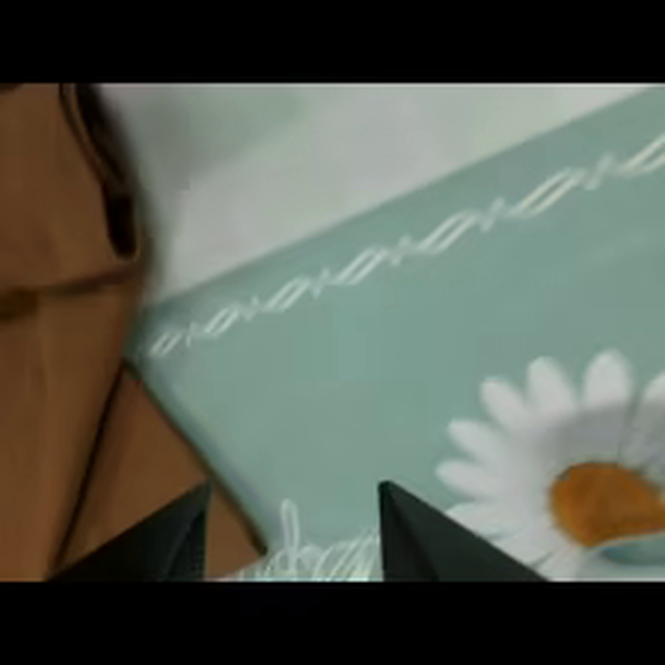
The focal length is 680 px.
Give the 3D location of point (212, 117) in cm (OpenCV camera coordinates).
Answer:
(-3.1, -10.1, 27.3)

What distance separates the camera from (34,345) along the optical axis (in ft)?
1.16

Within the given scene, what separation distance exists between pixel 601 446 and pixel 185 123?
8.10 inches

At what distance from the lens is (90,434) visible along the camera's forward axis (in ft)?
1.15

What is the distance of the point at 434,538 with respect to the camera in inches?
6.01

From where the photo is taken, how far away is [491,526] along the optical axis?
0.28 meters

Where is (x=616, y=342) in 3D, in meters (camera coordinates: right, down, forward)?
(0.113, -0.009, 0.237)

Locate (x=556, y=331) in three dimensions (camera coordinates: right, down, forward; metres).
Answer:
(0.096, -0.014, 0.244)

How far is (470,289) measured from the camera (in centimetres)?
25.3

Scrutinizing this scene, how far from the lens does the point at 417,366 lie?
10.76 inches

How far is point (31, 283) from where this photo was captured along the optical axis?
1.090 feet

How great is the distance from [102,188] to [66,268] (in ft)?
0.14

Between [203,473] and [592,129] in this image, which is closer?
[592,129]

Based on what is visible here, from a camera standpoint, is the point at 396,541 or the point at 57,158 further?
the point at 57,158

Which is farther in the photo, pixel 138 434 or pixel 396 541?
pixel 138 434

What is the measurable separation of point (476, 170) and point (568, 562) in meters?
0.16

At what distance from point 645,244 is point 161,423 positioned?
226mm

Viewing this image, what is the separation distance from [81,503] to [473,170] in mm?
271

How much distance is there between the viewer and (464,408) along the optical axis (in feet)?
0.89

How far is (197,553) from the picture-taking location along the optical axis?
0.579 feet

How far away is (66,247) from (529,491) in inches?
8.93
